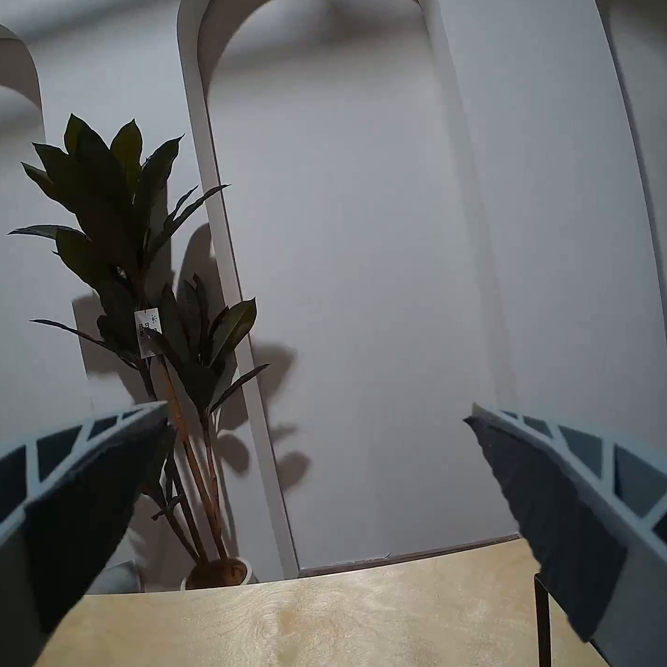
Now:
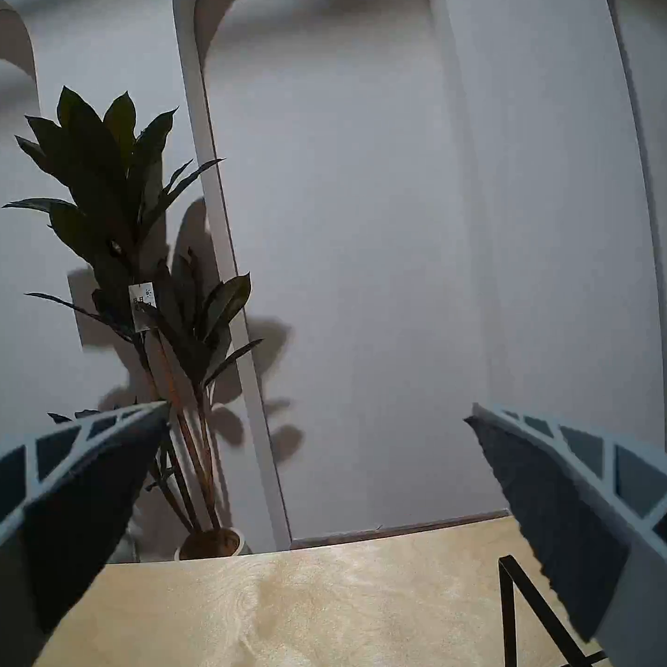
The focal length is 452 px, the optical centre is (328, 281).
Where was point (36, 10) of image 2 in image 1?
[42, 39]
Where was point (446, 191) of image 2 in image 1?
[449, 213]
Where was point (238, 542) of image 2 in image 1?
[245, 572]
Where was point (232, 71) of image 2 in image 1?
[235, 98]
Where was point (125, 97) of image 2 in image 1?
[132, 124]
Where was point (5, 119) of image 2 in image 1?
[11, 146]
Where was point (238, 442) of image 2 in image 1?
[244, 469]
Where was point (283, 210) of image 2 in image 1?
[287, 234]
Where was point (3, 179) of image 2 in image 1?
[9, 206]
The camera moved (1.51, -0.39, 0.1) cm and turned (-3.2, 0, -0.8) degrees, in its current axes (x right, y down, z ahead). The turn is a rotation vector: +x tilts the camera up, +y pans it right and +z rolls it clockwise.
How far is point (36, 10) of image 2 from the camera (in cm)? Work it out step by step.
Same point in image 1: (42, 39)
Lens distortion: too large to triangulate
Depth: about 130.1 cm
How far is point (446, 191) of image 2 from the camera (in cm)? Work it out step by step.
Same point in image 1: (449, 213)
Lens distortion: small
Corrected for the turn = (449, 213) rotated by (3.2, 0, 0.8) degrees = (451, 189)
Disparity in x = 451 - 446 = 5 px, too small to triangulate
Depth: about 146.1 cm
